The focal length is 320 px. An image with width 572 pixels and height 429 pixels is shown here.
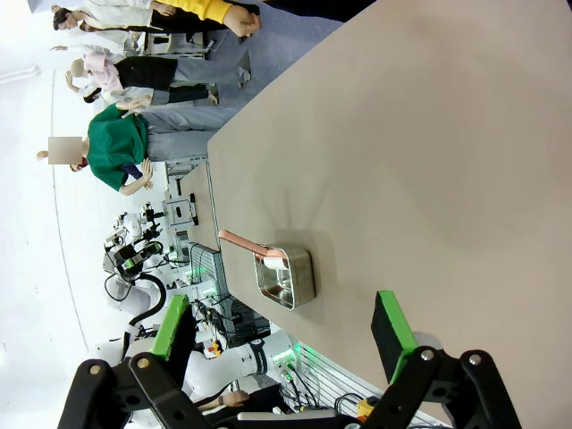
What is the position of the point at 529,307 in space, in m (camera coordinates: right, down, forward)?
(0.246, 0.089, 0.257)

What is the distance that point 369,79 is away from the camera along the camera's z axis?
419 millimetres

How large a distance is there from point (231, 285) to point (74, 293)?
12.097 feet

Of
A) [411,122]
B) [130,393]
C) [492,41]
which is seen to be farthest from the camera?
[411,122]

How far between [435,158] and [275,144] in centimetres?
41.1

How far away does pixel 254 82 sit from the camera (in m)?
2.760

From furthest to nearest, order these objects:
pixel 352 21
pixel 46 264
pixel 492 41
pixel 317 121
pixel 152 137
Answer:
pixel 46 264 > pixel 152 137 > pixel 317 121 > pixel 352 21 > pixel 492 41

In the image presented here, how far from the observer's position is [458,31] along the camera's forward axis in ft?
0.912

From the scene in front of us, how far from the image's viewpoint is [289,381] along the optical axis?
1.066 m

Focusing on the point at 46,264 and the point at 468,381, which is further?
the point at 46,264

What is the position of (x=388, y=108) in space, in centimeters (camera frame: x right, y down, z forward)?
(13.4, -14.7, 39.9)

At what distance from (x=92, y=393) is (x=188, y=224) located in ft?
9.693

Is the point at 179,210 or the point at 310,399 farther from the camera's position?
the point at 179,210

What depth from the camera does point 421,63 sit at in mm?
335

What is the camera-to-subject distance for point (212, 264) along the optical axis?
2186mm

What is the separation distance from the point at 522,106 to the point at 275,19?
2.544 m

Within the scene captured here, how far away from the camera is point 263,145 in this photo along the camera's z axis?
0.750 m

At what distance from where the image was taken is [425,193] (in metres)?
0.370

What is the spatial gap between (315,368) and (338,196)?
706 mm

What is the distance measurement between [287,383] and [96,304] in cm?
371.2

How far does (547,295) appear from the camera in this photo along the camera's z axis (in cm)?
23.8

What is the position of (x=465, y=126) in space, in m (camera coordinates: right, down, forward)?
(0.192, -0.101, 0.304)

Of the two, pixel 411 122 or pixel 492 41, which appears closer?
pixel 492 41
